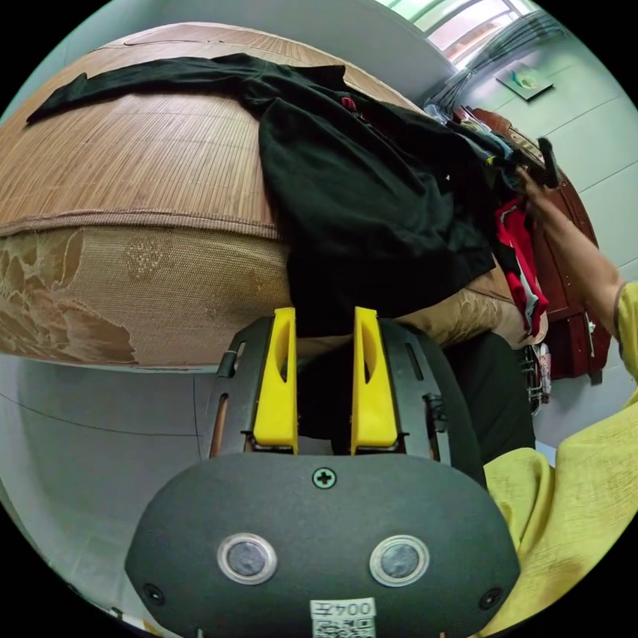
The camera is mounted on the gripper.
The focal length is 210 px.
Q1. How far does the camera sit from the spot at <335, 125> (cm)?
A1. Around 30.5 centimeters

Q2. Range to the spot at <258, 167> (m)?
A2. Around 0.208 meters

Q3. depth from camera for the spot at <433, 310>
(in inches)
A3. Around 13.0 inches

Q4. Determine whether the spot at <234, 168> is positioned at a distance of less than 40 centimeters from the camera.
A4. Yes

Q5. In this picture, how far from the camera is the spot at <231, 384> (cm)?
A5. Around 7.8 centimeters

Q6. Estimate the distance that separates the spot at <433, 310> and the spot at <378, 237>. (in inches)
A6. Around 7.2 inches

